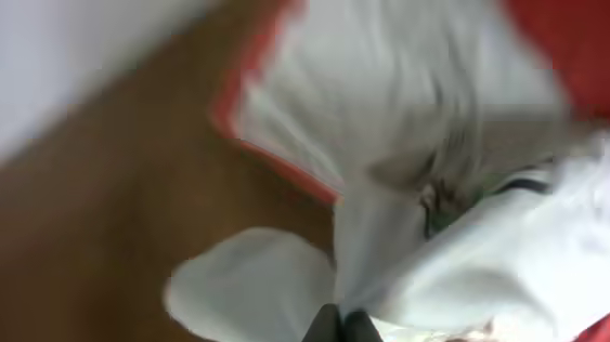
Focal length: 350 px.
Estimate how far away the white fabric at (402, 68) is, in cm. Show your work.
Physical size ≈ 30.7 cm
Edge pixels: (233, 127), (512, 31)
Size in pixels = √((512 - 233)² + (127 - 31)²) = 295 px
Depth = focal length · physical size / size in pixels = 350 · 30.7 / 295 = 36.4 cm
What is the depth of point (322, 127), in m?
0.377
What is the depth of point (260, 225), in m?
0.418
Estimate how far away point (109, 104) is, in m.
0.476
